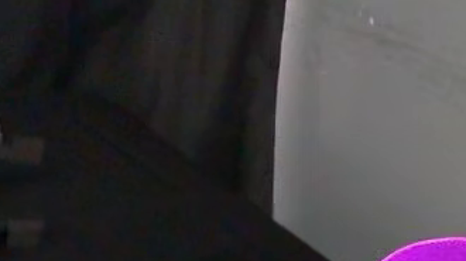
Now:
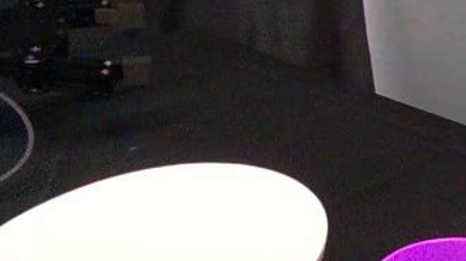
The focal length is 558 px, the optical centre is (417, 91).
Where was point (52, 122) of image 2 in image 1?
out of view
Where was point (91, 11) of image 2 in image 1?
out of view
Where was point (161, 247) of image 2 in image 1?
out of view
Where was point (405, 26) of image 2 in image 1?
[315, 116]
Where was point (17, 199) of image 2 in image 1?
out of view
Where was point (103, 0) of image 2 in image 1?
out of view
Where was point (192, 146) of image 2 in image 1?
out of view
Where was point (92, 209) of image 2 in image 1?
out of view
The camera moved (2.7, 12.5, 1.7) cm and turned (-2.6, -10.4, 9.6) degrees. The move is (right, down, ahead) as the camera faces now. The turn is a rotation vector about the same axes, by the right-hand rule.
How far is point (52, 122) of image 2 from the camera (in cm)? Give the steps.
In image 1: out of view, so can't triangulate
Depth ≈ 52.7 cm
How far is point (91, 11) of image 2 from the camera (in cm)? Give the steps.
In image 1: out of view, so can't triangulate
Depth ≈ 41.5 cm
